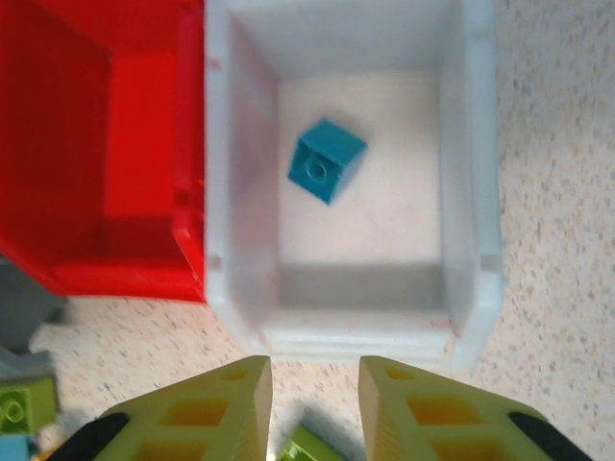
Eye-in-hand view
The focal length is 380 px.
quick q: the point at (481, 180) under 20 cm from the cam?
yes
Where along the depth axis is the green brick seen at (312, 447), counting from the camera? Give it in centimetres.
21.7 cm
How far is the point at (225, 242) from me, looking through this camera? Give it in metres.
0.163 m
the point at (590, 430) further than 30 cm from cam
no
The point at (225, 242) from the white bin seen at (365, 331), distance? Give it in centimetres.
8.0 cm
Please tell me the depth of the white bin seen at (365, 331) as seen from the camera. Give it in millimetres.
184 mm
